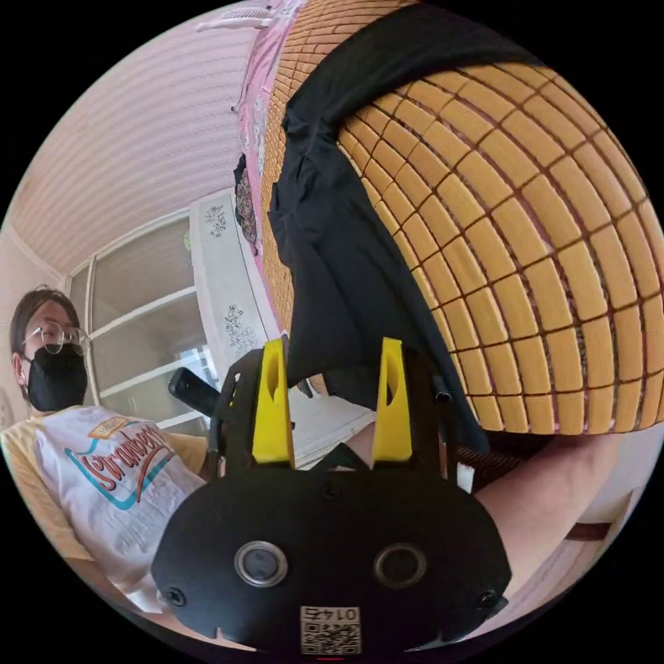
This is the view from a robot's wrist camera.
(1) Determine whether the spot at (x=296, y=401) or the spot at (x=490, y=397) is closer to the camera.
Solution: the spot at (x=490, y=397)
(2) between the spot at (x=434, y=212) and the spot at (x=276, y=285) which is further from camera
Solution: the spot at (x=276, y=285)
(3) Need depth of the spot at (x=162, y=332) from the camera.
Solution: 115.7 centimetres
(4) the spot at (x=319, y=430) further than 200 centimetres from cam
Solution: no
